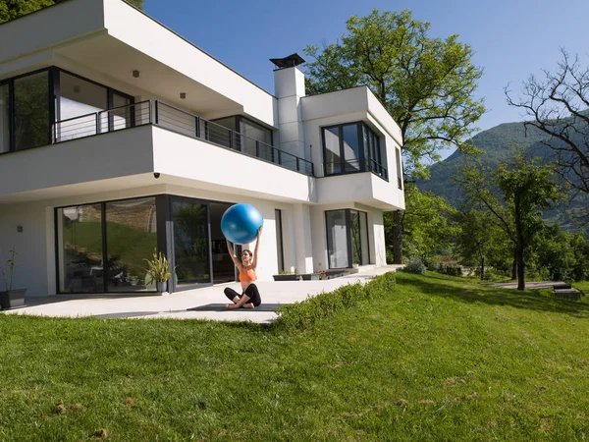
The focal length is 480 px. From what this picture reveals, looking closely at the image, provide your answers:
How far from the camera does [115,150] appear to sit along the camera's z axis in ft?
36.9

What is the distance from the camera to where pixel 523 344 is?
888cm

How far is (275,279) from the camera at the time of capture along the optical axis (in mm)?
16875

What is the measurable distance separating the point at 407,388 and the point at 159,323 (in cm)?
409

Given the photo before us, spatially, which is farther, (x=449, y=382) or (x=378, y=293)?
(x=378, y=293)

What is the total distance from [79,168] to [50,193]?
6.69 ft

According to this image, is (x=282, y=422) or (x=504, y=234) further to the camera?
(x=504, y=234)

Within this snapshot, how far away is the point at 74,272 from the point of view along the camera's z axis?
1405 cm

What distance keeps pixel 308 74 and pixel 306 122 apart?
52.4ft

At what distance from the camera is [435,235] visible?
1391 inches

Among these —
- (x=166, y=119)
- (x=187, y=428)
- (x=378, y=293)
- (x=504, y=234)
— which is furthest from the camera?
(x=504, y=234)

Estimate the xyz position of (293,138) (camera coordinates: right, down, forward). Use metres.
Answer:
(-0.06, -3.43, 19.91)

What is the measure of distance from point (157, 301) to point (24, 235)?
6282mm

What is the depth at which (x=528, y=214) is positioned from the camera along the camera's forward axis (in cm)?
2050

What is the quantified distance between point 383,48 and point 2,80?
75.7ft

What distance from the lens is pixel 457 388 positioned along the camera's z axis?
5.74 meters

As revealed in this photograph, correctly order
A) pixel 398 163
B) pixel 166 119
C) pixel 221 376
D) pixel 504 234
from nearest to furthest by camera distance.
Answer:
1. pixel 221 376
2. pixel 166 119
3. pixel 398 163
4. pixel 504 234

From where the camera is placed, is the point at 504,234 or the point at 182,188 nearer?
the point at 182,188

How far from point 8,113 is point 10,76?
101cm

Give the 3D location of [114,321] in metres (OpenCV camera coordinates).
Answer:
(-3.01, 1.68, 7.95)

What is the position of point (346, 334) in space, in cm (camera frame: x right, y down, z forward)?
(83, 183, 766)

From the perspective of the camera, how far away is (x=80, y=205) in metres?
13.9

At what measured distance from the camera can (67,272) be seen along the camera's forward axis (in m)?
14.2
